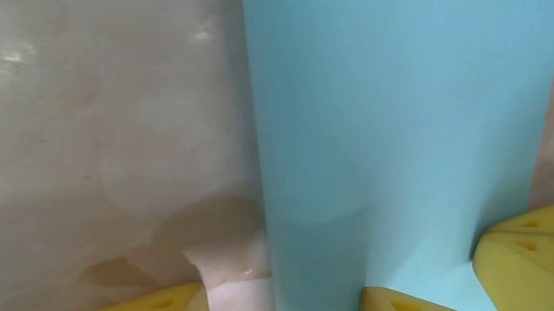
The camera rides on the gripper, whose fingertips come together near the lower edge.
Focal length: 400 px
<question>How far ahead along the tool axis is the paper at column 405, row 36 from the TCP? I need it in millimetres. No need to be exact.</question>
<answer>About 24 millimeters</answer>
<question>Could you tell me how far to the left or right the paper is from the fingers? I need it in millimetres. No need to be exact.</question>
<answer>Right 27 millimeters</answer>
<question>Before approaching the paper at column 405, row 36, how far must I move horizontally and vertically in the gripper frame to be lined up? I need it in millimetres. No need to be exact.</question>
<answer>Right 27 millimeters; up 58 millimeters</answer>
